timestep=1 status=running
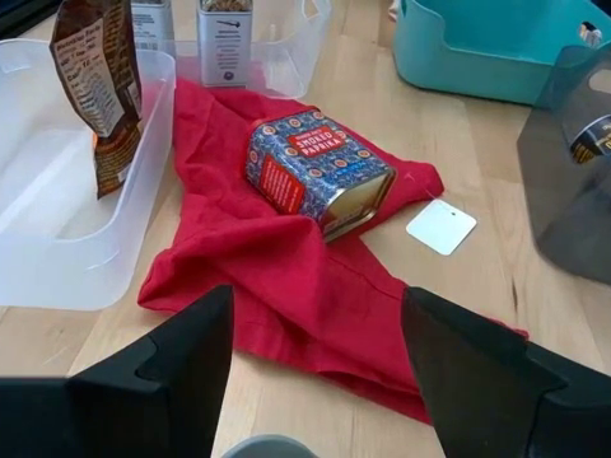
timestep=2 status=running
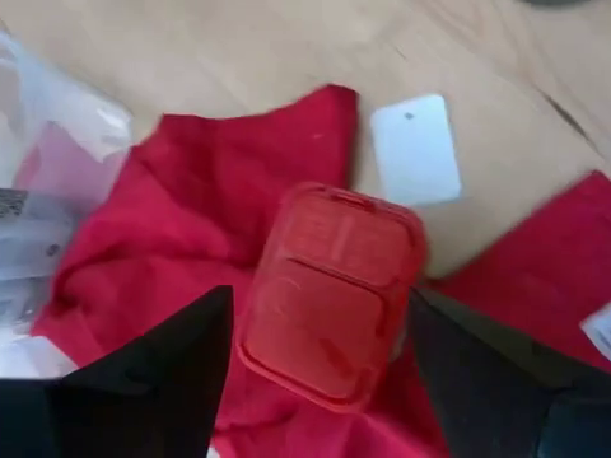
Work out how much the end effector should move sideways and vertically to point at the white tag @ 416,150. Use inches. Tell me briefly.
Correction is 2.4 inches to the right and 1.0 inches up.
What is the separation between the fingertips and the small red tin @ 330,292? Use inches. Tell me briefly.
I'd put it at 0.6 inches.
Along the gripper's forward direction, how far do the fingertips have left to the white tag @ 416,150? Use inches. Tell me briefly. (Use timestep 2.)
About 4.0 inches along the axis.
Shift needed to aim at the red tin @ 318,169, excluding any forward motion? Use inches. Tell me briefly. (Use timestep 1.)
The offset is 0.7 inches to the right and 0.3 inches up.
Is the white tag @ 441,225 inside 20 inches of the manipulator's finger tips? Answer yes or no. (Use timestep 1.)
yes
